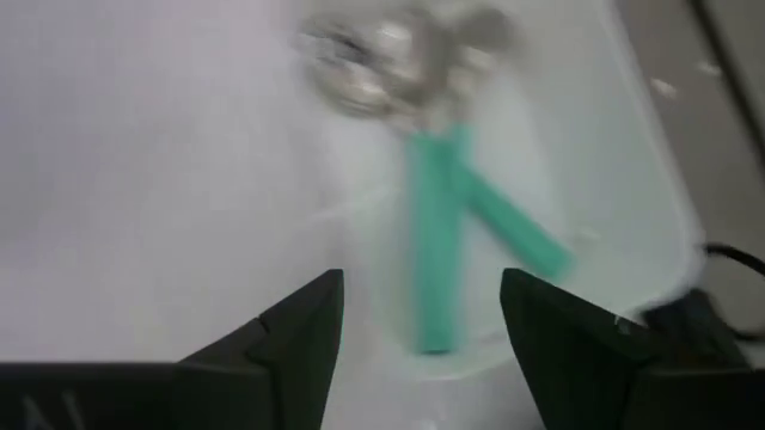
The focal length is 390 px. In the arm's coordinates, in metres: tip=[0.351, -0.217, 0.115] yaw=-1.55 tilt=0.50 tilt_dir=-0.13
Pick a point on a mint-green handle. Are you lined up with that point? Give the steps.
Mint-green handle: at (436, 203)
Going straight down, the gripper lands at: (385, 275)
Error right in the image ~ 0.029 m
Error up in the image ~ 0.042 m
Image right, in the arm's axes = (cos(yaw), sin(yaw)) = (cos(-1.55), sin(-1.55)) = (0.021, -1.000)
Image up, in the arm's axes = (-sin(yaw), cos(yaw)) = (1.000, 0.021)
Move = error right * image right + error up * image up = 0.029 * (0.021, -1.000) + 0.042 * (1.000, 0.021) = (0.043, -0.028) m
Target = tip + move = (0.351, -0.217) + (0.043, -0.028) = (0.394, -0.245) m
Length of the move = sqrt(0.043**2 + (-0.028)**2) = 0.051 m
Lined up (within 0.02 m)? 0.051 >= 0.02, so no
